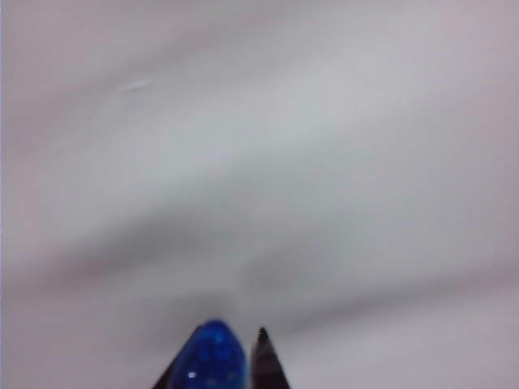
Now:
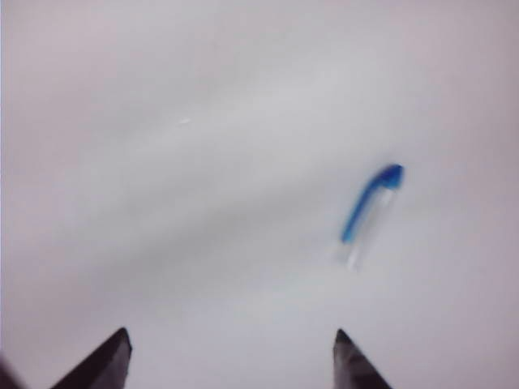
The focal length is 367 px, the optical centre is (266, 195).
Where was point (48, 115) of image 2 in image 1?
out of view
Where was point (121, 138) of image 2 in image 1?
[38, 130]
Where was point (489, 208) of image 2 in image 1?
out of view
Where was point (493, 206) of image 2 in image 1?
out of view
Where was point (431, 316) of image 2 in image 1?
out of view
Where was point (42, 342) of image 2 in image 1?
out of view
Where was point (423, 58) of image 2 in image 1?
out of view
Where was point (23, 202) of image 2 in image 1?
out of view
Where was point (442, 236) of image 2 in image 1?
out of view
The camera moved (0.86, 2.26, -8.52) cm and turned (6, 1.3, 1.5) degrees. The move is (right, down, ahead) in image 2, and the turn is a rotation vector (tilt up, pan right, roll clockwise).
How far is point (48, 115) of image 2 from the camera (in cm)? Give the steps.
Same point in image 1: out of view, so can't triangulate
Estimated depth ≈ 17.9 cm
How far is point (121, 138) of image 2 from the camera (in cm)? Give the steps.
Same point in image 1: (38, 130)
Lens distortion: small
Corrected for the turn = (38, 130) rotated by (-6, -1.3, -1.5) degrees = (28, 174)
Shift in x = 28 − 121 = -93 px
Pixels from centre = 28 − 266 = -238 px
Depth = (focal length × move right − pixels from centre × move ahead) ÷ shift = (367 × 0.86 − (-238) × (-8.52)) ÷ (-93) = (315.62 − 2027.76) ÷ (-93) = -1712.14 ÷ (-93) = 18.4 cm
